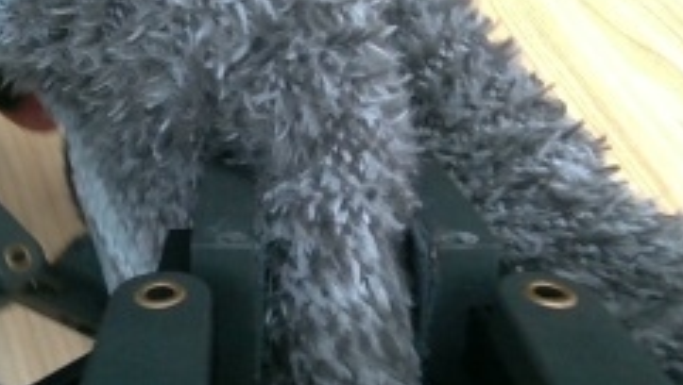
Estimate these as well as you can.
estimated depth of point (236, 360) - 7.6 cm
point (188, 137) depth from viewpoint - 8.8 cm
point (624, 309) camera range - 9.4 cm
